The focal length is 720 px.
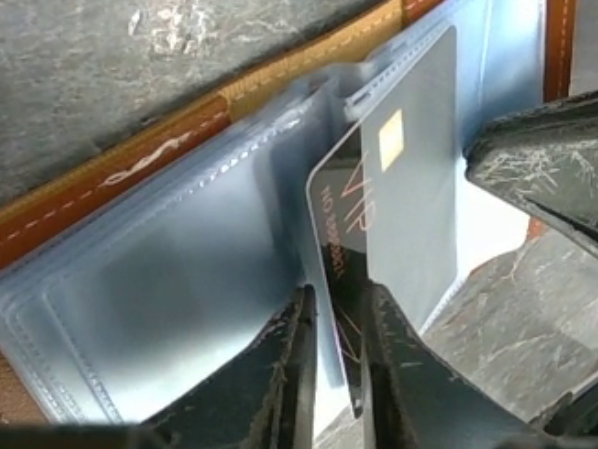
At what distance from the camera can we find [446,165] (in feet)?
0.56

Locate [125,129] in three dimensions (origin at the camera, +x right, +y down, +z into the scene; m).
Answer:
(-0.027, -0.015, 0.114)

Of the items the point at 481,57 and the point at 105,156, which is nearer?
the point at 105,156

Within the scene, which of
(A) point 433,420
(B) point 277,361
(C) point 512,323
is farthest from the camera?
(C) point 512,323

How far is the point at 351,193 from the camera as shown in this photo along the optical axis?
14.0cm

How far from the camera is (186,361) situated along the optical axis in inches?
5.40

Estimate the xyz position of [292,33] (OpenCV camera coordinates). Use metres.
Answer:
(-0.001, -0.034, 0.128)

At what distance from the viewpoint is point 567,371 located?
37.6cm

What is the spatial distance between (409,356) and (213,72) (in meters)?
0.06

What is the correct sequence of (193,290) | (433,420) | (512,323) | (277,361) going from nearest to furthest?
(433,420) → (277,361) → (193,290) → (512,323)

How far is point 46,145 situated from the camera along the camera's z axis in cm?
10.6

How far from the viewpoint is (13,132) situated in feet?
0.34

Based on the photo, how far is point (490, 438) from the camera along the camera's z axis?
0.241 feet

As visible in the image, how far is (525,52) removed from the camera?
0.559ft

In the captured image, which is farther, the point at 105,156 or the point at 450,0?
the point at 450,0

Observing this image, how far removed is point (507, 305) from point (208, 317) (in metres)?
0.16

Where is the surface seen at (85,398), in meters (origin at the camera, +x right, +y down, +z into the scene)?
(-0.036, 0.029, 0.123)

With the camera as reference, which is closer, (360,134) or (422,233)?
(360,134)

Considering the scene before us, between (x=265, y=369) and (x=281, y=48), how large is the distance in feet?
0.19

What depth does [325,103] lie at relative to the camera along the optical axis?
132 millimetres

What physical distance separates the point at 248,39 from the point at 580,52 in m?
0.13
